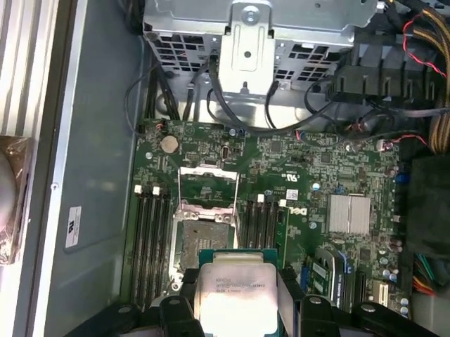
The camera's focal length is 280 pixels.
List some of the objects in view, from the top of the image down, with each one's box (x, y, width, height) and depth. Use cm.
- black cable: [209, 55, 125, 83], 28.6 cm
- black cable: [182, 62, 26, 59], 34.0 cm
- black cable: [264, 81, 15, 48], 33.0 cm
- black cable: [368, 100, 82, 18], 22.9 cm
- green motherboard: [121, 121, 286, 190], 31.2 cm
- black memory slot: [155, 194, 15, 103], 31.5 cm
- silver heatsink: [327, 194, 44, 40], 30.7 cm
- black memory slot: [130, 196, 16, 107], 31.7 cm
- black memory slot: [145, 196, 17, 112], 31.6 cm
- black memory slot: [257, 202, 14, 47], 31.1 cm
- black memory slot: [265, 202, 13, 47], 31.1 cm

